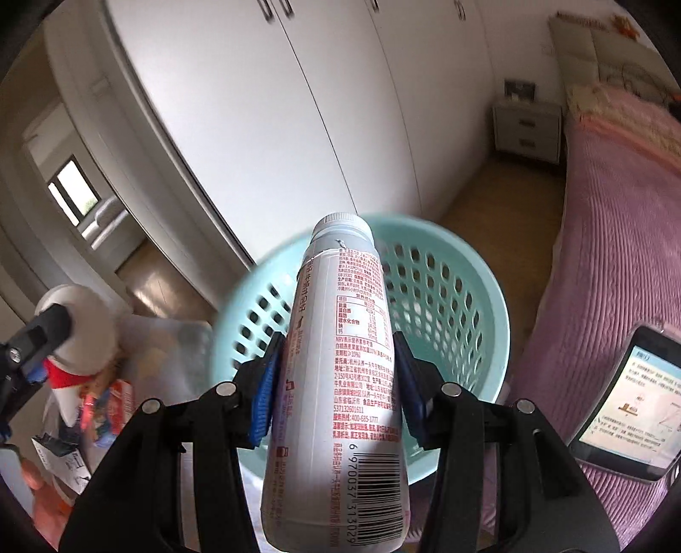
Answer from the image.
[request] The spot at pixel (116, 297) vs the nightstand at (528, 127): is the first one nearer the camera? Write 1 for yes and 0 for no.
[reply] 0
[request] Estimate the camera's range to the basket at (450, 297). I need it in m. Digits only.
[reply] 0.218
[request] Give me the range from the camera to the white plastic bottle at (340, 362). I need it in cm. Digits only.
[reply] 9.0
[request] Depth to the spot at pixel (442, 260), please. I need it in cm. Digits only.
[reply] 21.1
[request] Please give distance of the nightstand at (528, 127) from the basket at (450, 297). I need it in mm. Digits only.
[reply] 1632
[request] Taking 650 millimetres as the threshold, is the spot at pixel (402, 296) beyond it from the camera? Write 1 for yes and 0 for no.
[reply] 0
